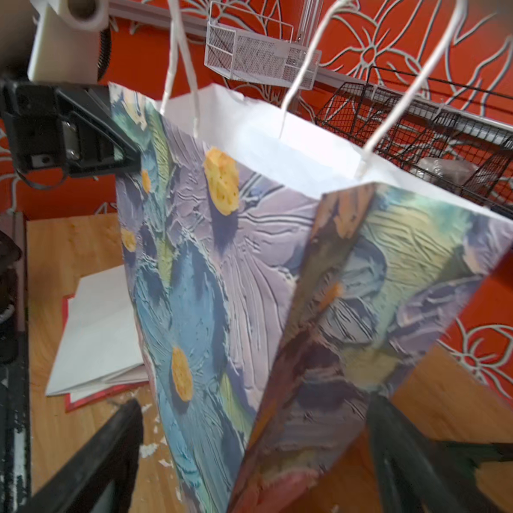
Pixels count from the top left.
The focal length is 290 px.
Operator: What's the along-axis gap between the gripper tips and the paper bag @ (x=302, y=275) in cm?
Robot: Approx. 2.2 cm
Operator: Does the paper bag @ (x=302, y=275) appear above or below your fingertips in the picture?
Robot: Above
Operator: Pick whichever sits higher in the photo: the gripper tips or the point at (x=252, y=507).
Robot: The gripper tips
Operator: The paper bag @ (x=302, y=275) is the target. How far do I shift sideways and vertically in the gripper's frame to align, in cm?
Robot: 1.5 cm to the right, 3.7 cm up
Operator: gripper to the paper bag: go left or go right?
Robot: Right
